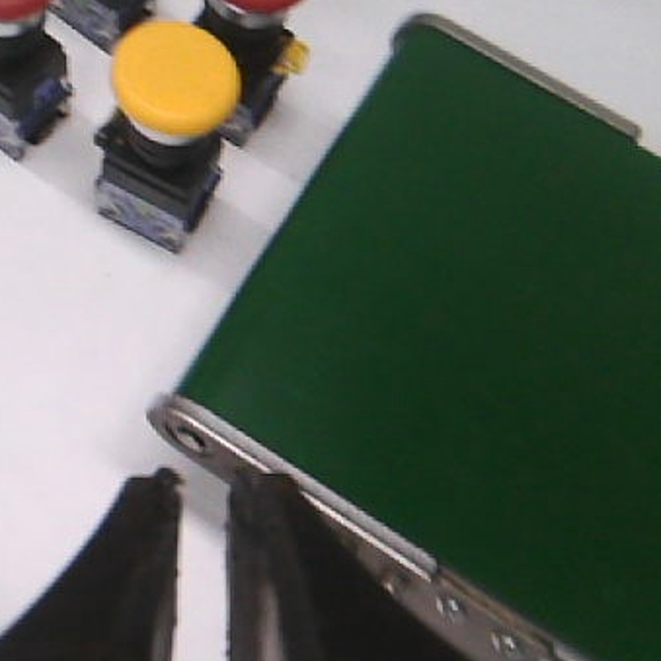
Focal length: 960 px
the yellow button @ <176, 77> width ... 3.7 cm
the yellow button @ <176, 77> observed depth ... 28.2 cm
